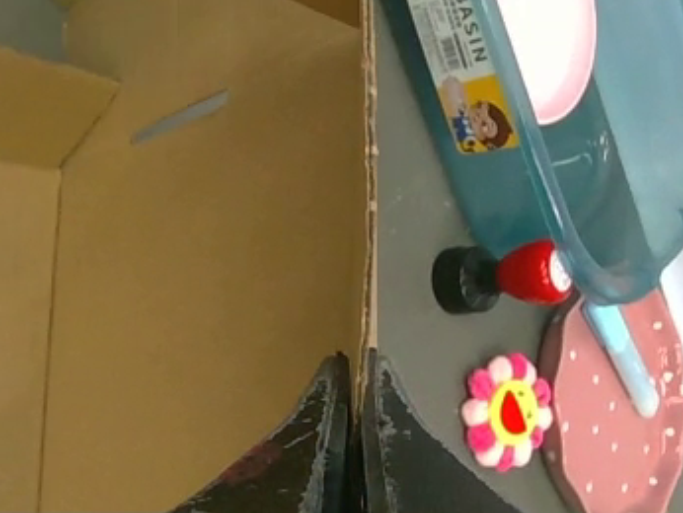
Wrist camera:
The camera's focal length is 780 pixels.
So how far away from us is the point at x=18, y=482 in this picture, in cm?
Roughly 28.3 cm from the viewpoint.
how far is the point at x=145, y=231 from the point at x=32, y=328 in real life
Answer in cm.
~7.5 cm
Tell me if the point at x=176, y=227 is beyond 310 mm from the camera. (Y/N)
N
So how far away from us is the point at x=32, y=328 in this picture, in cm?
I'd say 29.4 cm.
